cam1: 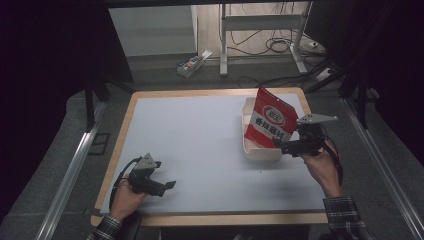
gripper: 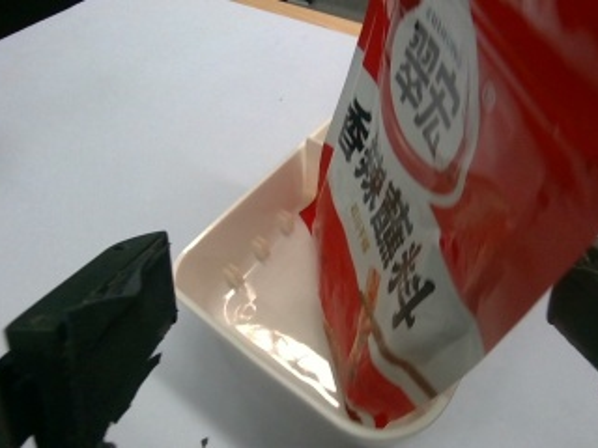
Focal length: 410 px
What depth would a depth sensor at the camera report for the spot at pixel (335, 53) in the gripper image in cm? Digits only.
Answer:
42.0
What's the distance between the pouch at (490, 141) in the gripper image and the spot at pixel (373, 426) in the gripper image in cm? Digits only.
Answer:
12.1
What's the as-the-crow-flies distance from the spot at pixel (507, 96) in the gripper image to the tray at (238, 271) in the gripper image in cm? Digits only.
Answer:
19.9
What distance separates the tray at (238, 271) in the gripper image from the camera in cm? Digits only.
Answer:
25.5
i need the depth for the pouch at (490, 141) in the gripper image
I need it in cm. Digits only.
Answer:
9.0
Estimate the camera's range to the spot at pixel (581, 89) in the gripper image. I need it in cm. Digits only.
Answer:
6.4
